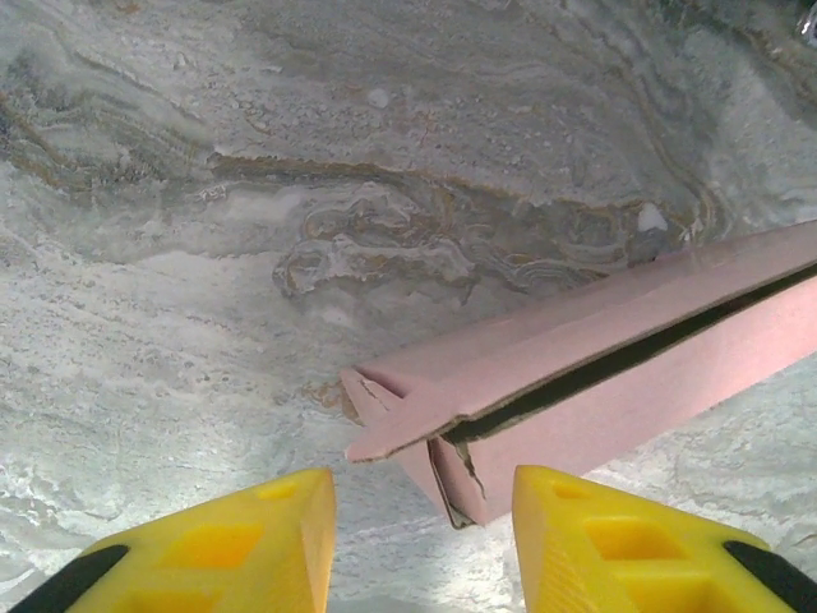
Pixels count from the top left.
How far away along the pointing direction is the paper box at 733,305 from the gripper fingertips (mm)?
66 millimeters

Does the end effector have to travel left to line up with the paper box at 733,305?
no

